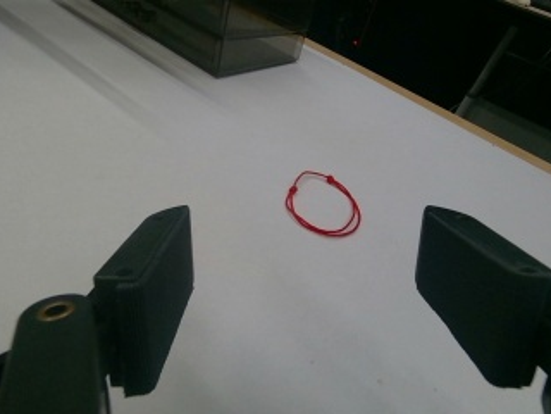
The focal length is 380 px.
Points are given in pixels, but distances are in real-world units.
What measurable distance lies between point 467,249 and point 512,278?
1.3 cm

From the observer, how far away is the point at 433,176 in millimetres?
312

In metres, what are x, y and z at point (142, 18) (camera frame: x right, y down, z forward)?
(-0.134, -0.189, 0.372)

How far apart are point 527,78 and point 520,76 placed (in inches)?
0.98

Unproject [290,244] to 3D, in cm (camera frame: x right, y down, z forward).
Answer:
(0.8, 2.0, 20.7)

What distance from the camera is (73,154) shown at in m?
0.21

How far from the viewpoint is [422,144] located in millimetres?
356

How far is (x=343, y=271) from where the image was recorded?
0.20 m

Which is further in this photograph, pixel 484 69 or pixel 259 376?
pixel 484 69

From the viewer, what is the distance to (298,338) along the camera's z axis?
163 millimetres

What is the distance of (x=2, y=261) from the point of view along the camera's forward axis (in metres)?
0.15

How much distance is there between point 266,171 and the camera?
254 mm

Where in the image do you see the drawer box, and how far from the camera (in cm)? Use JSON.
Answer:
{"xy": [245, 26], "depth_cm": 33.6}

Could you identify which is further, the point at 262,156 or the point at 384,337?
the point at 262,156

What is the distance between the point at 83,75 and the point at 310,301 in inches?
9.65

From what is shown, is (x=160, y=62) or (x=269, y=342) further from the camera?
(x=160, y=62)

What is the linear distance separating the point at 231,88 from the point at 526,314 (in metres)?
0.31

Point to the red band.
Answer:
(322, 202)

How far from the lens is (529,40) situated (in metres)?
1.40
